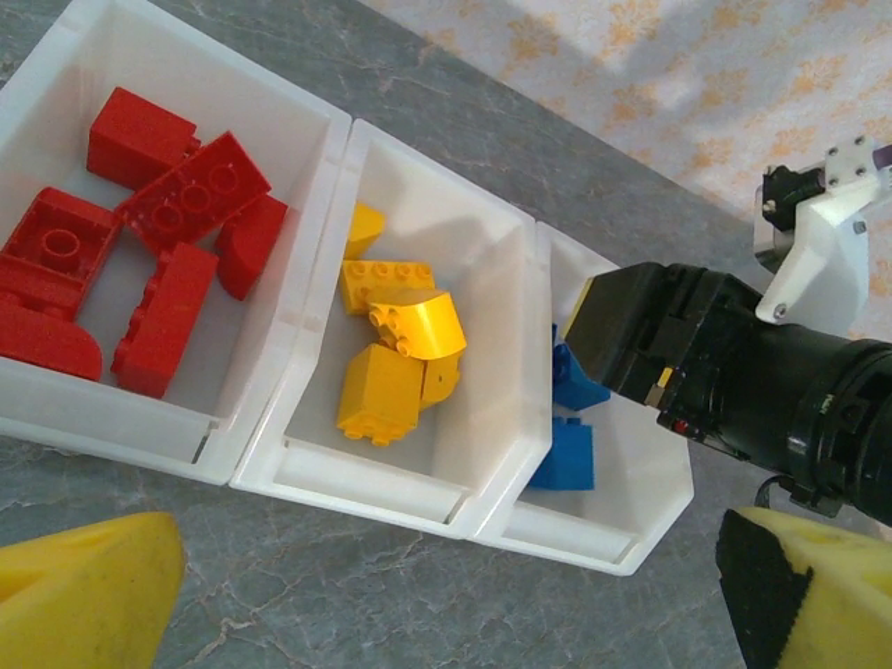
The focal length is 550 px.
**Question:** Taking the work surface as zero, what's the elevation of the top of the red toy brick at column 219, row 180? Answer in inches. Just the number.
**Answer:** 2.3

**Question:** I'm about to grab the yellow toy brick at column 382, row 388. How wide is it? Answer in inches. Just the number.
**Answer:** 1.6

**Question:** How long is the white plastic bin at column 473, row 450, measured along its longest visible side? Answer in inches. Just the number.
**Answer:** 7.2

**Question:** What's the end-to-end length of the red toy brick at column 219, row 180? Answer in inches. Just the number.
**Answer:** 2.4

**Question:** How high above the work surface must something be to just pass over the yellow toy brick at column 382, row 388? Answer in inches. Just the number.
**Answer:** 1.4

